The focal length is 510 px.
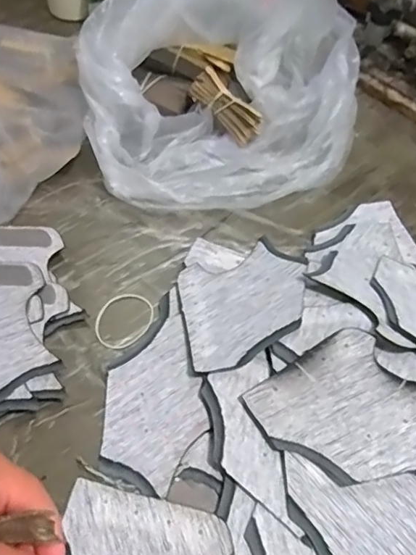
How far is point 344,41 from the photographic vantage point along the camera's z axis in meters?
0.546

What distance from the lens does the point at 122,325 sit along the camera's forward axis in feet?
1.365

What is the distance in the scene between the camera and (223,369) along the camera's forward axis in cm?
37.8

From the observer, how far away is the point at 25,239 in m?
0.446

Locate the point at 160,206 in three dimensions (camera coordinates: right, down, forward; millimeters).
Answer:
(-45, -67, 484)

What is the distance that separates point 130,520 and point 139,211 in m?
0.271

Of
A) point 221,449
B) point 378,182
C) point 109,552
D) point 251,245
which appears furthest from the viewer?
point 378,182

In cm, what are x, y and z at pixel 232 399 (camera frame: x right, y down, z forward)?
(1.7, 8.8, 37.3)

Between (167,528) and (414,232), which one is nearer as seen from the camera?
(167,528)

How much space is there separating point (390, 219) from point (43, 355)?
1.108 ft

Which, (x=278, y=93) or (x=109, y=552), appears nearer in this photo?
(x=109, y=552)

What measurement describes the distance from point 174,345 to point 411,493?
190mm

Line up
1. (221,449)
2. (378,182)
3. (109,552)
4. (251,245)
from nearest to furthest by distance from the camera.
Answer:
(109,552) → (221,449) → (251,245) → (378,182)

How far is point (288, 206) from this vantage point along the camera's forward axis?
19.89 inches

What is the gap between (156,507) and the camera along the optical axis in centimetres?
33.1

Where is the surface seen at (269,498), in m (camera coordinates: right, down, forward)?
(0.040, 0.144, 0.337)

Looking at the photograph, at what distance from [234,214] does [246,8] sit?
20.9 cm

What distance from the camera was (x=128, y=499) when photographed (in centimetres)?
33.2

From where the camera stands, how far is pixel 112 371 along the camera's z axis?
1.270 feet

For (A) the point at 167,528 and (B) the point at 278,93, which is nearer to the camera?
(A) the point at 167,528

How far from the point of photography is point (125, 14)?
1.562ft

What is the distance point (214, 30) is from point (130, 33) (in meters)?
0.097

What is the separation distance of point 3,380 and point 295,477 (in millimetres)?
213
